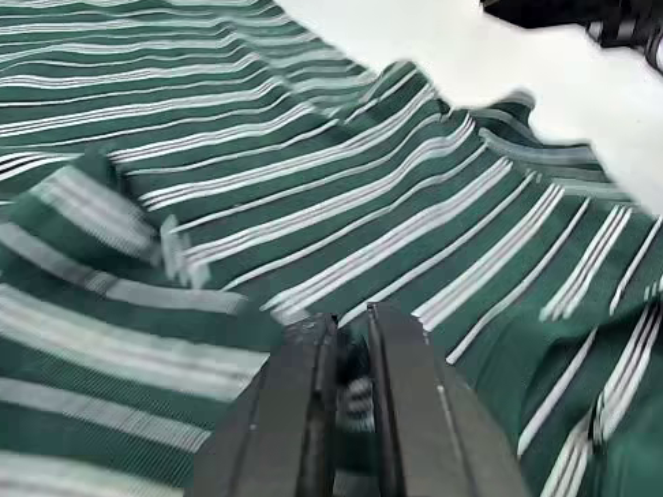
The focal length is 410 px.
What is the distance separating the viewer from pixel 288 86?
0.282 metres

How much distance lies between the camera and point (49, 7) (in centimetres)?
30.8

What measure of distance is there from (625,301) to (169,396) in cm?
18.5

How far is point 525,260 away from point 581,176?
10.3cm

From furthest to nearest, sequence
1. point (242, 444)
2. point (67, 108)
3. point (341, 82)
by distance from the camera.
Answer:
point (341, 82), point (67, 108), point (242, 444)

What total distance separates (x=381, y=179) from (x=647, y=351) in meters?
0.135

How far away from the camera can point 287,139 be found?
22.6cm

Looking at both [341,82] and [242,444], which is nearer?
[242,444]

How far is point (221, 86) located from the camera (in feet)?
0.880

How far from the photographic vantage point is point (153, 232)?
0.150 metres

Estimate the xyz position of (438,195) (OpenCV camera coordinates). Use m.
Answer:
(0.053, -0.026, 0.215)

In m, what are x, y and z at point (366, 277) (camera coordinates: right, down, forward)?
(0.014, 0.012, 0.161)

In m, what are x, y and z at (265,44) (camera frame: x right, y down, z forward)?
(-0.050, -0.151, 0.332)

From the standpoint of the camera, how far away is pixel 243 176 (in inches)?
7.62

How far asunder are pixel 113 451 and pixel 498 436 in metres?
0.092

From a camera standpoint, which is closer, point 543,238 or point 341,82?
point 543,238

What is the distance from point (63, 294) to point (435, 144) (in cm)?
19.8

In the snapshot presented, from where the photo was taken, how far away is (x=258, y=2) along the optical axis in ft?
1.337

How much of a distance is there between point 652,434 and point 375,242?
0.119m

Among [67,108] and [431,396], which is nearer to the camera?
[431,396]

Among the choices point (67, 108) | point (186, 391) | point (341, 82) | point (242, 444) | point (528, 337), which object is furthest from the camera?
point (341, 82)

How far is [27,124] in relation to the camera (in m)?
0.198

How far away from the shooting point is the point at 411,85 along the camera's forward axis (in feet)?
0.894
